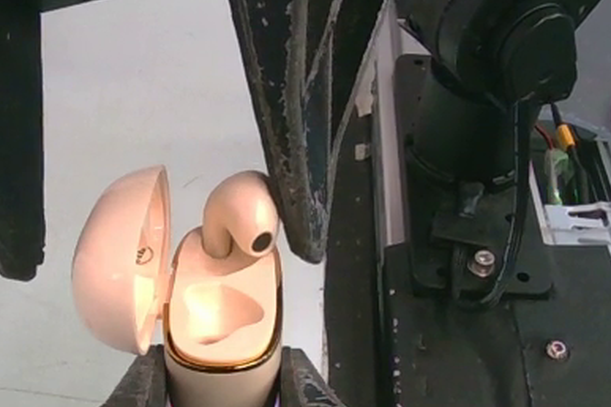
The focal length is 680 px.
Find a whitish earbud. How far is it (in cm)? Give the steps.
Position in the image: (239, 223)
Edges: (237, 174), (240, 250)
Apparent size = sqrt((240 - 237)^2 + (250 - 174)^2) = 76 px
Actual size ≈ 1.6 cm
Distance = focal length * actual size / apparent size = 680 * 1.6 / 76 = 14.3 cm
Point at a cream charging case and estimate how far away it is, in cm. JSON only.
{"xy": [215, 297], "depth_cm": 13.3}
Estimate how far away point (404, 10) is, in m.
0.322
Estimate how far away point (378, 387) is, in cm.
32.7
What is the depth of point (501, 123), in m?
0.339
